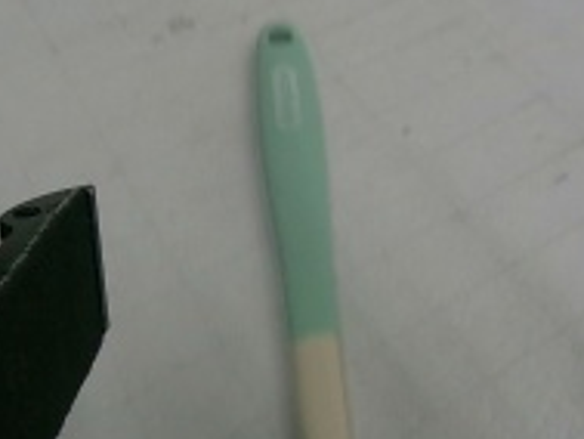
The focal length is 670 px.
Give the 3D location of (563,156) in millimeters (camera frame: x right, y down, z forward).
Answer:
(75, -17, 184)

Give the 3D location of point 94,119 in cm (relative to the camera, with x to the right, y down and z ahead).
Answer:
(-5.7, -2.9, 19.3)

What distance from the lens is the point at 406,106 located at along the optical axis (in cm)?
19.5

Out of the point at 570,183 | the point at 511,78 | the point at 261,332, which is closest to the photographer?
the point at 261,332

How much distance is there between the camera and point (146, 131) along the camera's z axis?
190 millimetres

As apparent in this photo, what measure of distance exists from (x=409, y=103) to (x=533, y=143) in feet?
0.12

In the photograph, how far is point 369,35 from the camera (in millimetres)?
211

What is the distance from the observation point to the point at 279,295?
16.3 centimetres

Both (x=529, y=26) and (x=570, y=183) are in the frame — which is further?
(x=529, y=26)

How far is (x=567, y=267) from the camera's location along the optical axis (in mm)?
166

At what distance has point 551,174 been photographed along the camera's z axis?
181 mm

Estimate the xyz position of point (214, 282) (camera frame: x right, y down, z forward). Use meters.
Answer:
(-0.019, 0.015, 0.165)

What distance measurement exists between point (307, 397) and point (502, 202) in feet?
0.24

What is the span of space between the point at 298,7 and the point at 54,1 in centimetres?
8.2

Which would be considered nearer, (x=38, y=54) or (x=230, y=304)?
(x=230, y=304)

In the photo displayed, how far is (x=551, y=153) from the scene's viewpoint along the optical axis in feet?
0.60

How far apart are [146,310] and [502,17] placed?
14.5 cm

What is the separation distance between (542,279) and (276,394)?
0.07m

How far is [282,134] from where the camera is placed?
7.40 inches

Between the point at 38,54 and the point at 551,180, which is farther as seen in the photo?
the point at 38,54

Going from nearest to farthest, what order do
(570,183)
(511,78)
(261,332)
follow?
(261,332), (570,183), (511,78)

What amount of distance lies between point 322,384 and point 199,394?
0.090 feet

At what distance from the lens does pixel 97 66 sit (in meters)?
0.20
